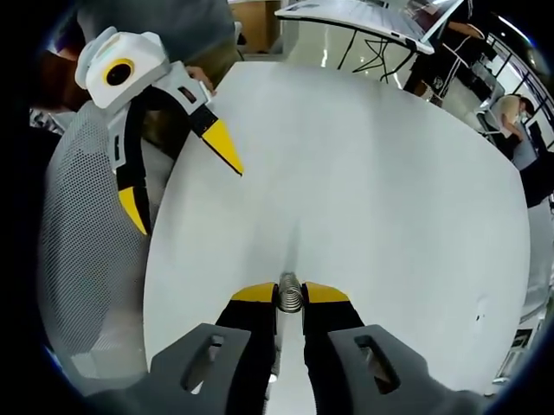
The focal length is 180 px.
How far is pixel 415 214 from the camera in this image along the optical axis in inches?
8.27

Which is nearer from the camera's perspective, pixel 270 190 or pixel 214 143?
pixel 214 143

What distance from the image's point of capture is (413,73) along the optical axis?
304 millimetres

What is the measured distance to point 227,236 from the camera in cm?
20.3

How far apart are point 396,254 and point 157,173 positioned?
1.113 feet

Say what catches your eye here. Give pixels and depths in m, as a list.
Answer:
- small coil spring (292, 293): 0.102 m

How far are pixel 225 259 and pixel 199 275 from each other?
3.9 centimetres

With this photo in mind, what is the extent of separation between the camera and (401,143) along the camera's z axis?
0.812 ft

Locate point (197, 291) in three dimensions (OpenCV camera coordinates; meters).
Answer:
(-0.101, 0.101, 0.182)

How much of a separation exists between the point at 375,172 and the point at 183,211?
260 mm

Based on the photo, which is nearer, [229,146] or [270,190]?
[229,146]

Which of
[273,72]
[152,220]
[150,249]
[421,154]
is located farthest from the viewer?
[273,72]

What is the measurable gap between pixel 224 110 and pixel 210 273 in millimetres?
249

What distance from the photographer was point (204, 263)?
0.193m

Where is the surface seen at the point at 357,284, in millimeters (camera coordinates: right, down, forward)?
(85, 91, 185)

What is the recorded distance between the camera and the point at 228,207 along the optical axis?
214 mm

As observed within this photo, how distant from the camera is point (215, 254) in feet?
0.644

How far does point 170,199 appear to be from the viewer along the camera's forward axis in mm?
218
